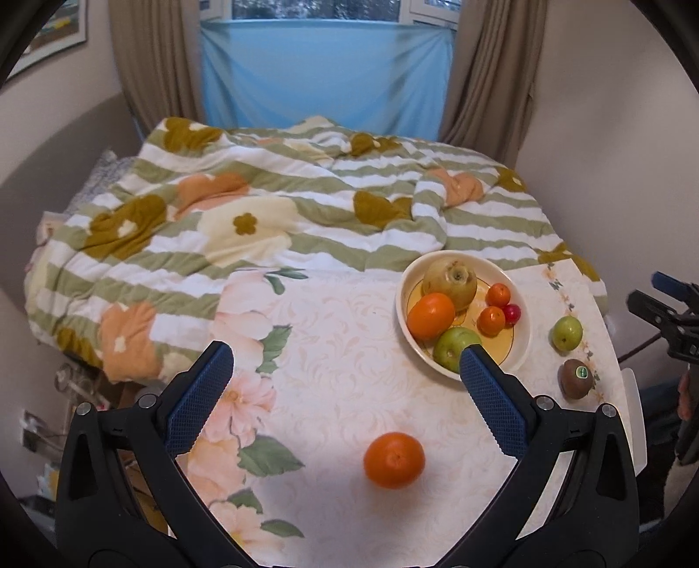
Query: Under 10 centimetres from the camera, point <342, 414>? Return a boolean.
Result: false
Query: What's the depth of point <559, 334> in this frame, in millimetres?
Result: 295 millimetres
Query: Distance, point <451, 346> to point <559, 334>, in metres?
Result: 0.201 metres
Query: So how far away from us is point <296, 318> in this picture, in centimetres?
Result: 33.3 centimetres
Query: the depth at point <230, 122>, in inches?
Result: 49.6 inches
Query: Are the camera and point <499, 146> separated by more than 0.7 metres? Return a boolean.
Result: true
